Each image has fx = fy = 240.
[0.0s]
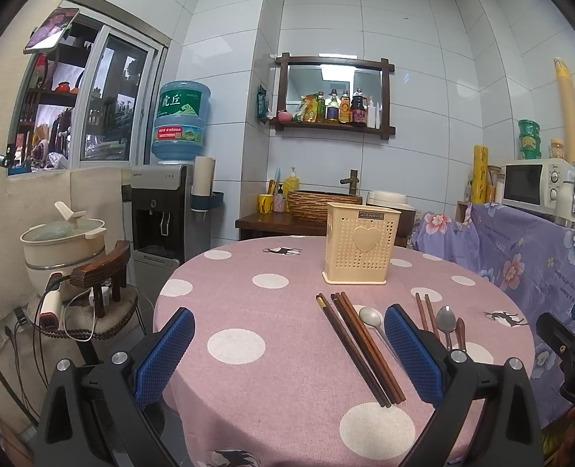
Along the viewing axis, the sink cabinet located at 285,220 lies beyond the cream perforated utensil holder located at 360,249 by 69.8 centimeters.
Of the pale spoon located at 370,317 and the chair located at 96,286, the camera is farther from the chair.
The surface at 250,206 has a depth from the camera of 127.2 centimeters.
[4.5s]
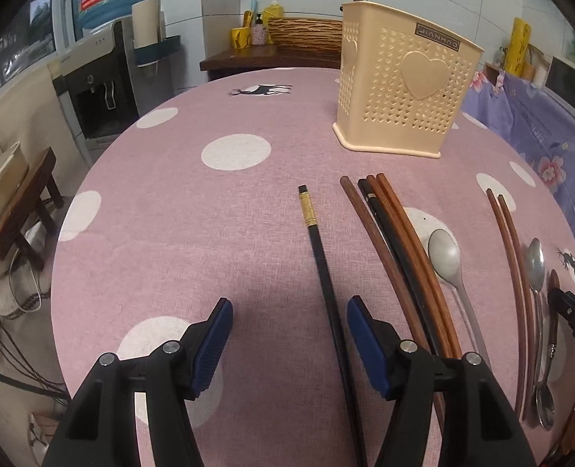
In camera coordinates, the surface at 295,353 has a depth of 11.2 centimeters.
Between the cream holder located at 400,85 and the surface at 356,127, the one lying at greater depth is the surface at 356,127.
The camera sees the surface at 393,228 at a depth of 16.0 centimeters.
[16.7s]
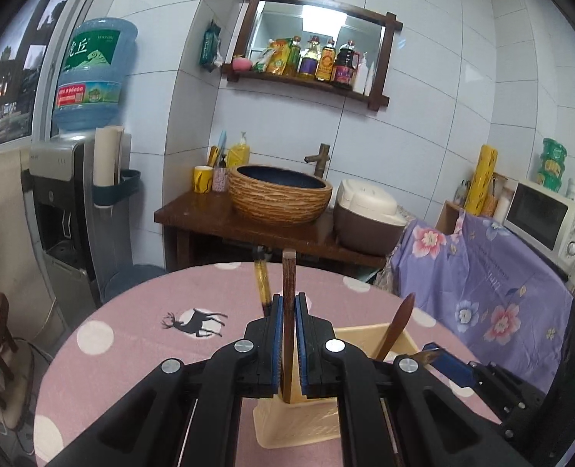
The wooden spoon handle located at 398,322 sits 19.9 centimeters from the camera.
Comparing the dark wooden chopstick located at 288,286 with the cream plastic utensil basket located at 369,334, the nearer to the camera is the dark wooden chopstick.
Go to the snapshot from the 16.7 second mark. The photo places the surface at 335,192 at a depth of 110.5 centimeters.
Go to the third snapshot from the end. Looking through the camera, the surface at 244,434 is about 13.9 centimeters away.
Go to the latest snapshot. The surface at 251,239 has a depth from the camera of 71.9 centimeters.
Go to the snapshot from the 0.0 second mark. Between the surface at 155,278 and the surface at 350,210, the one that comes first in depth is the surface at 350,210.
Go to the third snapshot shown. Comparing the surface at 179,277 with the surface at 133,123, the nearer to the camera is the surface at 179,277.
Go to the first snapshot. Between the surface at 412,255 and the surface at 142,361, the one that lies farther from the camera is the surface at 412,255.
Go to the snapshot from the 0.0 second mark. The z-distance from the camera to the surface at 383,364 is 22.8 centimeters.
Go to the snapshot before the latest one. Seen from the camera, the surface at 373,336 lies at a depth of 7.9 centimeters.
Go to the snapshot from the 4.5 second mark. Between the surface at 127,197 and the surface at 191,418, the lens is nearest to the surface at 191,418.
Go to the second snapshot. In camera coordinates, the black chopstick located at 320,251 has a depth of 15.1 centimeters.
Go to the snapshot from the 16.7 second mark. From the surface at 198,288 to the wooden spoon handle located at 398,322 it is 36.2 centimeters.
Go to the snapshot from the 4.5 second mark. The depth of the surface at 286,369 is 10.7 centimeters.
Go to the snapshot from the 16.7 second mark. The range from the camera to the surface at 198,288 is 42.7 centimeters.
